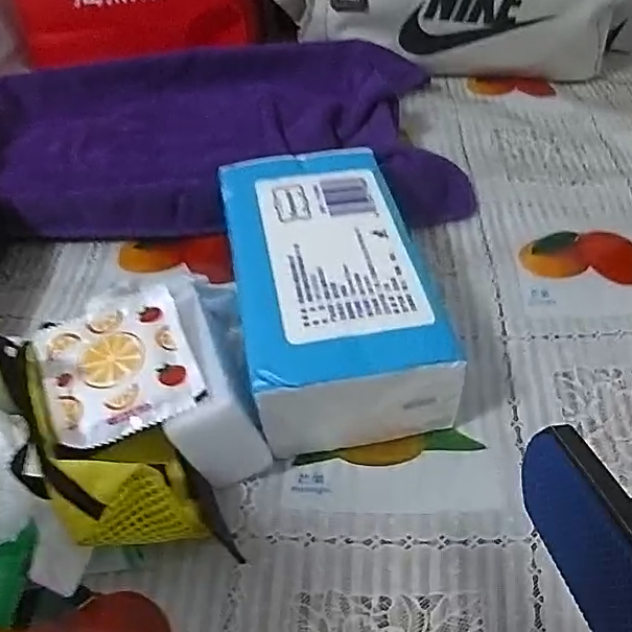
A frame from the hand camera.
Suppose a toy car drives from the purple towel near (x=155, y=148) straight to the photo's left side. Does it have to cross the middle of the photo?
no

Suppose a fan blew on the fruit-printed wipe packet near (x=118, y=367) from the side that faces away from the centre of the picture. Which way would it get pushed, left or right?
right

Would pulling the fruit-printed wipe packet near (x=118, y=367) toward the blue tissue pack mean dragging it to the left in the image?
no

